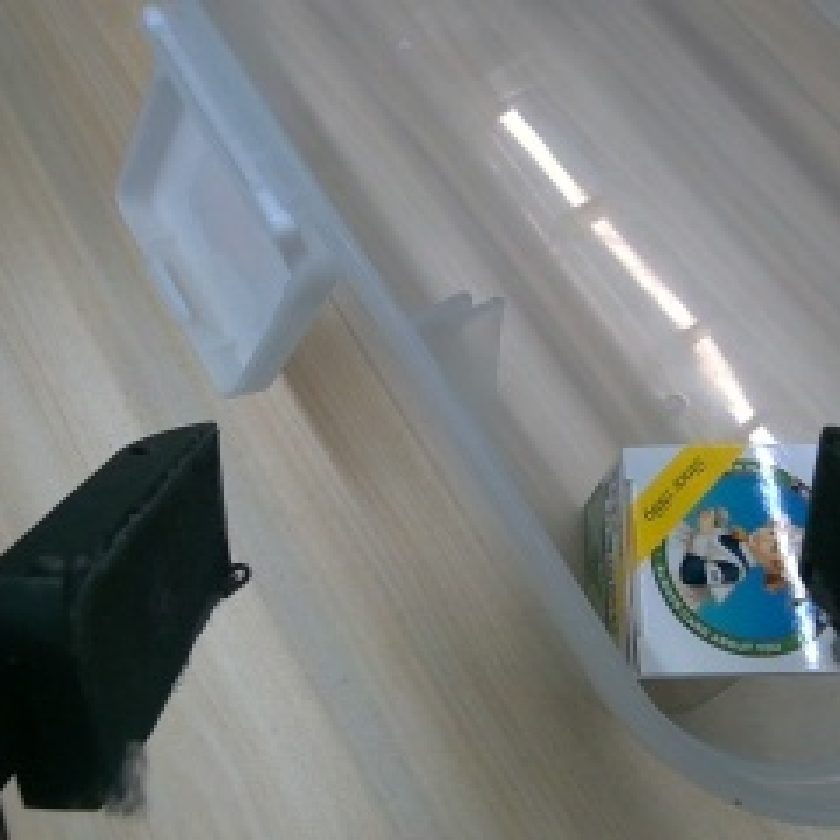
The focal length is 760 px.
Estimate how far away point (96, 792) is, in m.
0.067
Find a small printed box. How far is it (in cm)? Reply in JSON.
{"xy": [698, 509], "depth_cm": 15.2}
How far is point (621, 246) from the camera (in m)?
0.246
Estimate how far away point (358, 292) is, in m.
0.243
